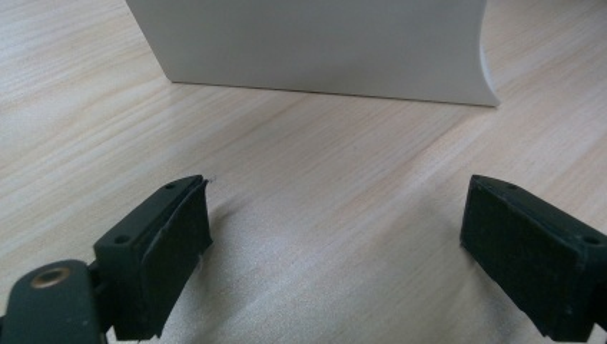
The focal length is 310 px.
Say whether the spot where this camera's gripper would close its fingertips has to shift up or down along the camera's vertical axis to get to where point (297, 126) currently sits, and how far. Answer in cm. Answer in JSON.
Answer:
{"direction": "up", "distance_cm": 2.6}

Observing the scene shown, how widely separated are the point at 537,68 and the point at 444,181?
80 millimetres

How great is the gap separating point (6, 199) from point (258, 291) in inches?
3.83

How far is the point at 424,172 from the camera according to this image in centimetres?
11.6

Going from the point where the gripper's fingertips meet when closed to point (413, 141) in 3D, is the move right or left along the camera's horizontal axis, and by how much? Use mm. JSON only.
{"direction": "right", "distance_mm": 34}

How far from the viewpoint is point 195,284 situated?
97 millimetres

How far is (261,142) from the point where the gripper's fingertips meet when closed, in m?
0.03

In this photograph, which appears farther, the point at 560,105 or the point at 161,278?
the point at 560,105

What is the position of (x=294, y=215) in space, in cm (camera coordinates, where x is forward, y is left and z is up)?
(10.8, 0.3, -1.5)

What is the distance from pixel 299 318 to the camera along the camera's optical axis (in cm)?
9.3

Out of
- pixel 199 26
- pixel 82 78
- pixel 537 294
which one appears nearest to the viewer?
pixel 537 294

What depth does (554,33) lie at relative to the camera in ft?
0.50

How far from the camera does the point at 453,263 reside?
0.10 metres

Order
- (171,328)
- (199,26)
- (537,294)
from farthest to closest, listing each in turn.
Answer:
(199,26)
(171,328)
(537,294)

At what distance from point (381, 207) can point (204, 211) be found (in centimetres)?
6.0

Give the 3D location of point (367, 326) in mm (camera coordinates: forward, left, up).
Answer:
(92, -19, -45)

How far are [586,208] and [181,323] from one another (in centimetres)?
14.1

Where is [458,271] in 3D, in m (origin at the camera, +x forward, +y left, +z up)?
(0.099, -0.050, -0.032)

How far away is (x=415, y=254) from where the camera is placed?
102 millimetres

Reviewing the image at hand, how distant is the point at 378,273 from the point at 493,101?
0.09 metres

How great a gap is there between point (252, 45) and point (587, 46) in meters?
0.16

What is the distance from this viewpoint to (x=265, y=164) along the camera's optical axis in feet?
0.39

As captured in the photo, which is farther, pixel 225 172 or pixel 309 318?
pixel 225 172

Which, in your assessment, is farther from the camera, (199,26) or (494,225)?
(199,26)

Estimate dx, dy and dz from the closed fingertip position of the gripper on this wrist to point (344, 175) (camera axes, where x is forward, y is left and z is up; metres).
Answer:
(0.002, -0.005, 0.006)

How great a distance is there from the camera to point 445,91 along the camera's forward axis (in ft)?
0.41

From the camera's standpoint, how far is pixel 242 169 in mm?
117
